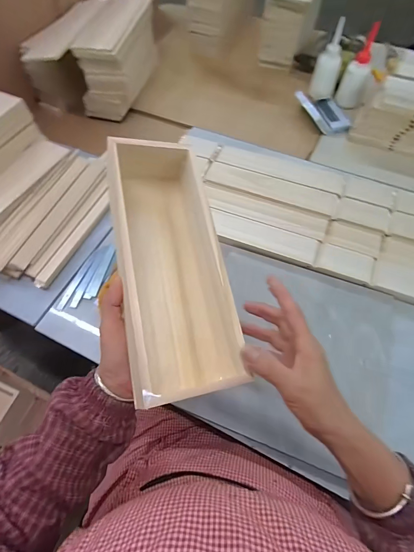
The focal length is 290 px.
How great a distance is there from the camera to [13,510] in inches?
10.07

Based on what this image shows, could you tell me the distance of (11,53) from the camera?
715mm

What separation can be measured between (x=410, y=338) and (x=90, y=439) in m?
0.488

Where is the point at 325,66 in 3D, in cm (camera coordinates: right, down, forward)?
(29.4, -52.0, 73.1)

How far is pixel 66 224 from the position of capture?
22.65 inches

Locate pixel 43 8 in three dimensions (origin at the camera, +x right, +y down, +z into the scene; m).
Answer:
(-0.396, -0.647, 0.711)

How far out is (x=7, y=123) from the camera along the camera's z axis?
57.6 cm

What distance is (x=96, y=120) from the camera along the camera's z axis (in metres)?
0.812

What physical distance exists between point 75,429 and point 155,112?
2.493ft

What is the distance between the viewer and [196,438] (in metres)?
0.469

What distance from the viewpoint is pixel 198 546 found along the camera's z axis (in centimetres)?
19.9

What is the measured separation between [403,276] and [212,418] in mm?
422

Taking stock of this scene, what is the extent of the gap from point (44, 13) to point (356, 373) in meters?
1.047

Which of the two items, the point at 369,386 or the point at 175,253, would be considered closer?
the point at 175,253

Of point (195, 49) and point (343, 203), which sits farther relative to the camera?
point (195, 49)

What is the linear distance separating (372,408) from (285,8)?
2.999 feet

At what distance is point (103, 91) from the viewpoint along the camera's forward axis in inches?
28.33

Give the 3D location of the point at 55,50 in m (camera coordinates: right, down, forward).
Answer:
(-0.345, -0.513, 0.670)

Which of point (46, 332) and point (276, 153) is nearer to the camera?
point (46, 332)

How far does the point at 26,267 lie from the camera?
537 millimetres

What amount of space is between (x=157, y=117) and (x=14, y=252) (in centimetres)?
49.7

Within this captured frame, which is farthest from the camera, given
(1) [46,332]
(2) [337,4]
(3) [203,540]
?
(2) [337,4]

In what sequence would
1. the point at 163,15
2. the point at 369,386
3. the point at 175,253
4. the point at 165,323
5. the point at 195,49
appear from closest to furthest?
the point at 165,323 → the point at 175,253 → the point at 369,386 → the point at 195,49 → the point at 163,15
